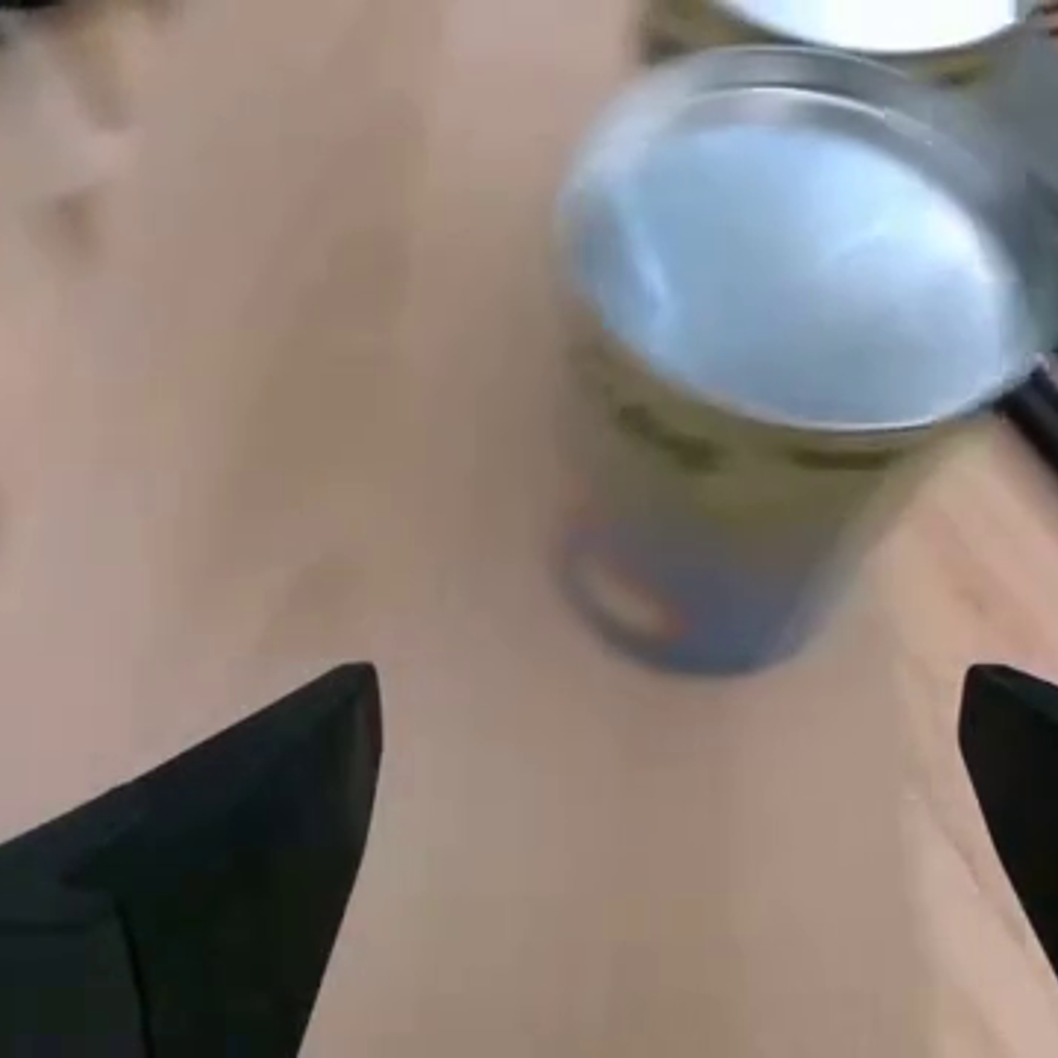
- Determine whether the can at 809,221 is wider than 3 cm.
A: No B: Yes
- B
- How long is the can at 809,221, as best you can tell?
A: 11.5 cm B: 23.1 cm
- A
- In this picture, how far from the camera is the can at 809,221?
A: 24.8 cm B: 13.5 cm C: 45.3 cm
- B
